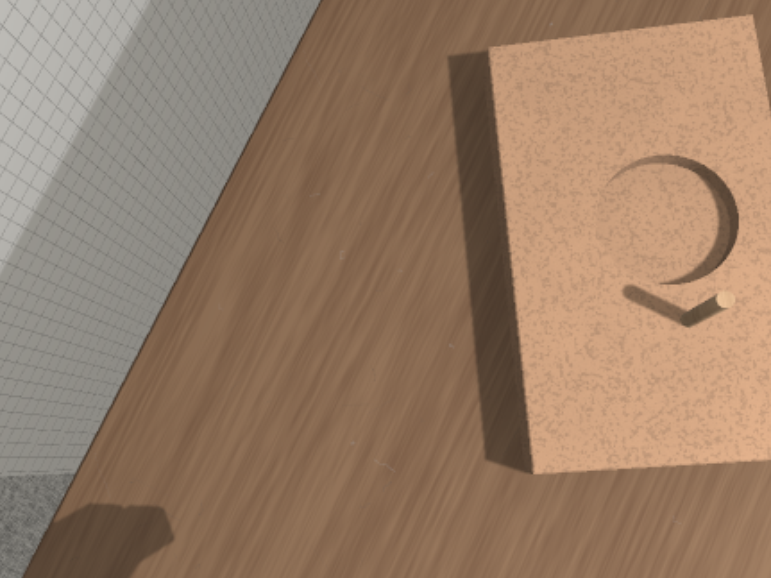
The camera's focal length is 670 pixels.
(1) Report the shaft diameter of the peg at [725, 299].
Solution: 0.2 in
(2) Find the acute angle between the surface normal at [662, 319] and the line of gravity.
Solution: 0°
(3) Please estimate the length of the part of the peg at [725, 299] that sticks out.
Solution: 1.1 in
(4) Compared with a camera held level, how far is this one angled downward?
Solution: 75°
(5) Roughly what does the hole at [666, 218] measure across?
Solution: 1.8 in
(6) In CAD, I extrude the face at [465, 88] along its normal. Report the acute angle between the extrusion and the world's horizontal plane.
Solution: 90°
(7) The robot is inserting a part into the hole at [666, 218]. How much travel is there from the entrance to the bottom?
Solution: 0.3 in
